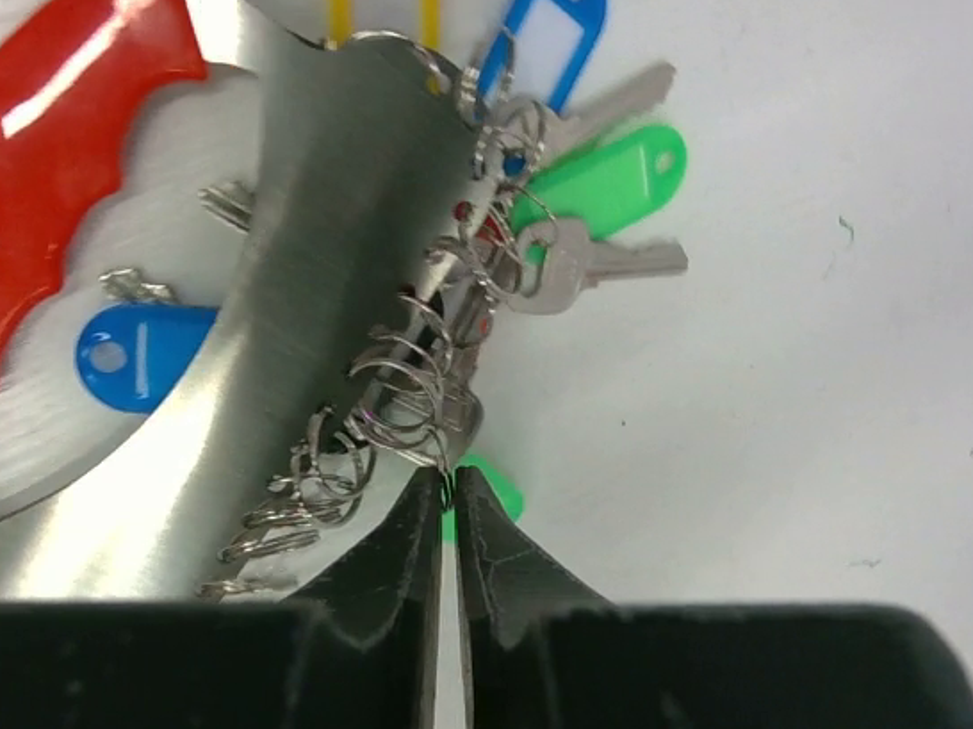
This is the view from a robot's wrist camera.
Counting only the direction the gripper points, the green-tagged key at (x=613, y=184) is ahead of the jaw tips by 0.06 metres.
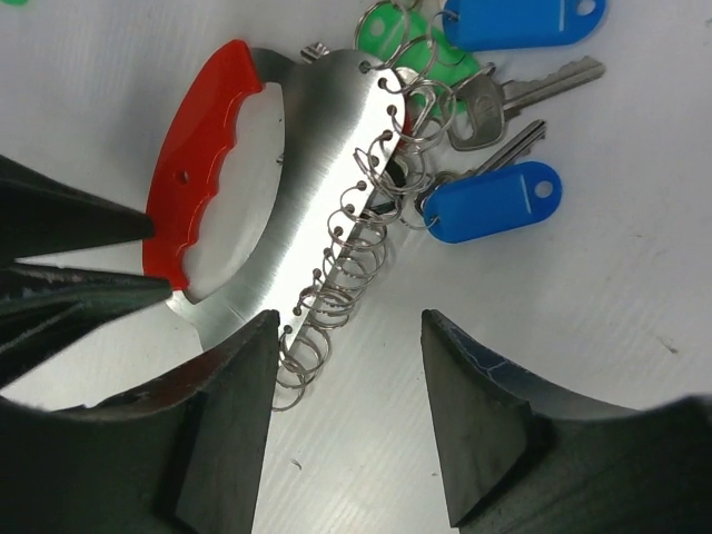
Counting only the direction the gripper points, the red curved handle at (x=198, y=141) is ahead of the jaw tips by 0.07 metres.
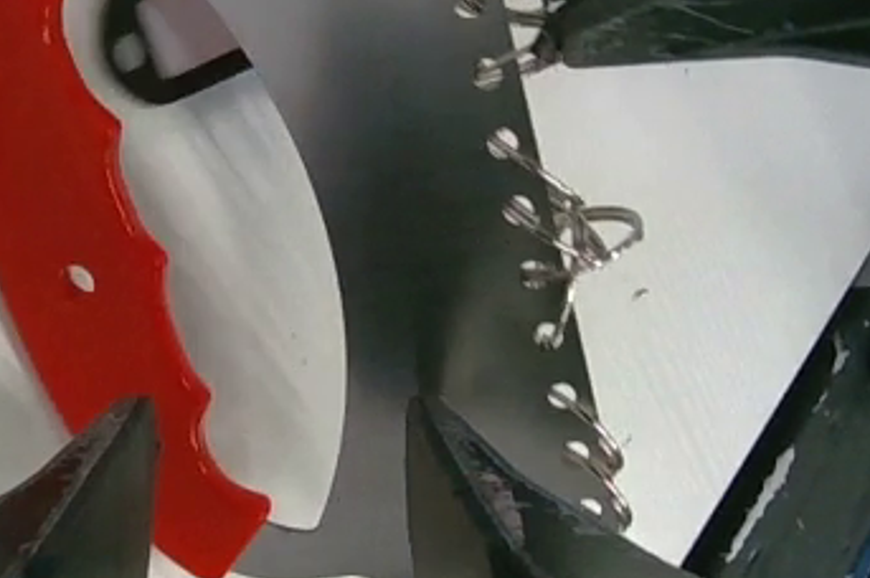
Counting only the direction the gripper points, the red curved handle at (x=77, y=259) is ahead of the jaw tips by 0.02 metres.
